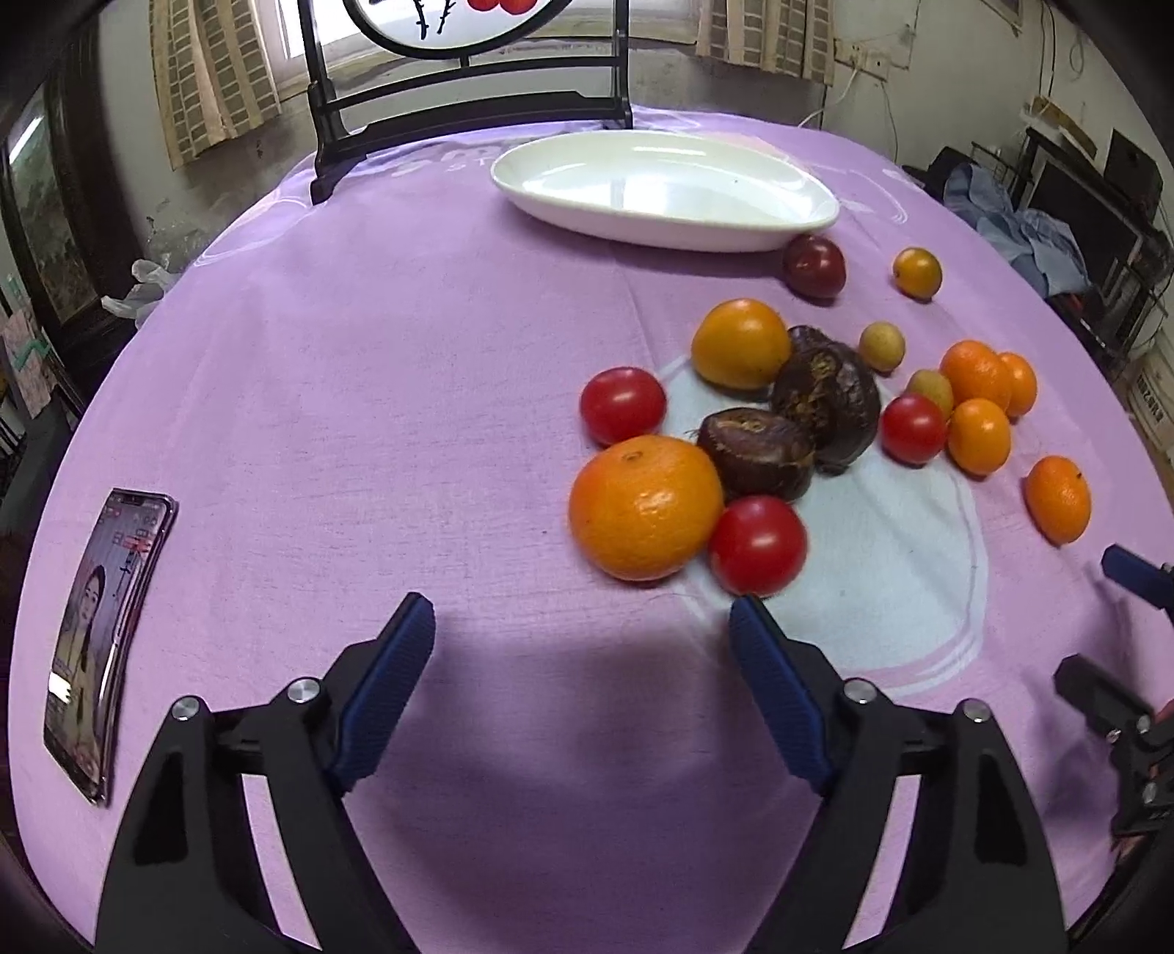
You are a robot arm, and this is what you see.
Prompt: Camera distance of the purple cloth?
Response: 7.1 inches

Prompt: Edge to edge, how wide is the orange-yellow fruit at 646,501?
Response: 1.7 inches

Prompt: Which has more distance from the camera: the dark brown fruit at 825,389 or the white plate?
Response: The white plate

